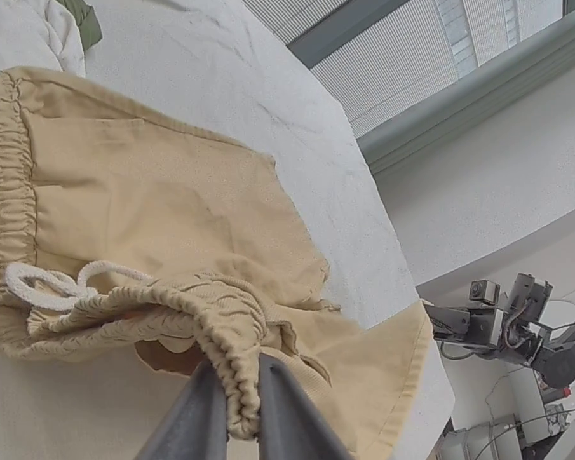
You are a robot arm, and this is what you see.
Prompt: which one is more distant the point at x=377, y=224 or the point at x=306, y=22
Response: the point at x=306, y=22

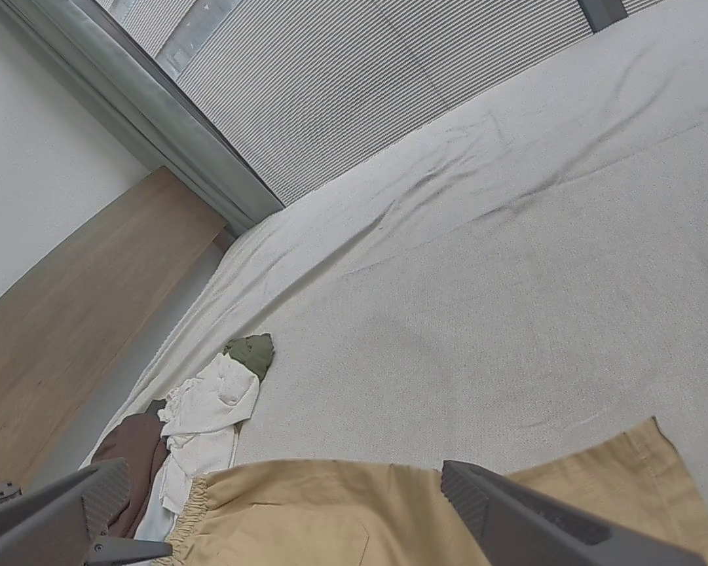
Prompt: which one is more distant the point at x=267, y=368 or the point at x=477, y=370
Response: the point at x=267, y=368

